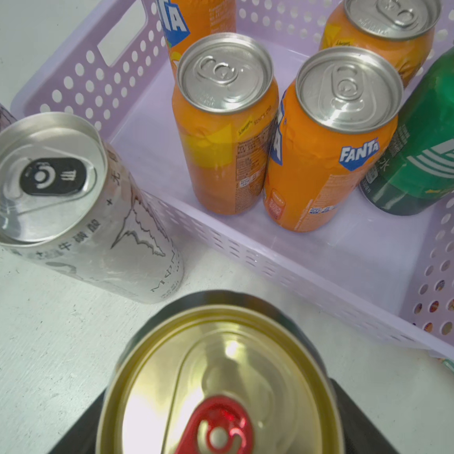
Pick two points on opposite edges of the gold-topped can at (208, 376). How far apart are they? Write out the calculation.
Physical span ≈ 5.4 cm
Edges: (111, 376), (328, 376)
Apparent span = 328 - 111 = 217 px
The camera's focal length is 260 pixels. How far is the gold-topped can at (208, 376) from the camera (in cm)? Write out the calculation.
Distance from the camera = focal length × physical span / apparent span = 260 × 5.4 / 217 = 6.5 cm
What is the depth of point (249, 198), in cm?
22.2
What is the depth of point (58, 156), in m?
0.108
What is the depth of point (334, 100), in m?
0.138
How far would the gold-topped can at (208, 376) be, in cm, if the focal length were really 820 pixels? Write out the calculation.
Distance from the camera = focal length × physical span / apparent span = 820 × 5.4 / 217 = 20.4 cm
